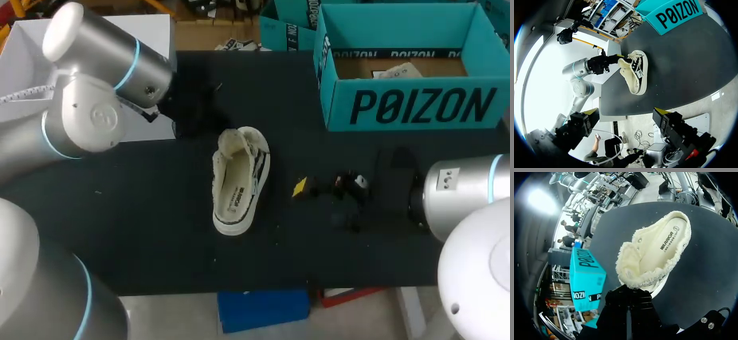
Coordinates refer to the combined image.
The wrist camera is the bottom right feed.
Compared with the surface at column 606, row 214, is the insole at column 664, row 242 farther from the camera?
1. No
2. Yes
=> 1. No
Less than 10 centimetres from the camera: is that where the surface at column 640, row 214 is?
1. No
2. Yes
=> 1. No
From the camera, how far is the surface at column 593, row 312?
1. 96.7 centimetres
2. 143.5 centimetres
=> 2. 143.5 centimetres
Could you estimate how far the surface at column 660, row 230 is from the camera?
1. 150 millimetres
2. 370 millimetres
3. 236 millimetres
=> 1. 150 millimetres
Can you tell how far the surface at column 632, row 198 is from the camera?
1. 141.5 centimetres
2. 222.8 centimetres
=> 1. 141.5 centimetres
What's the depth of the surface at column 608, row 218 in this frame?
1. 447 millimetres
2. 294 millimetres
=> 1. 447 millimetres
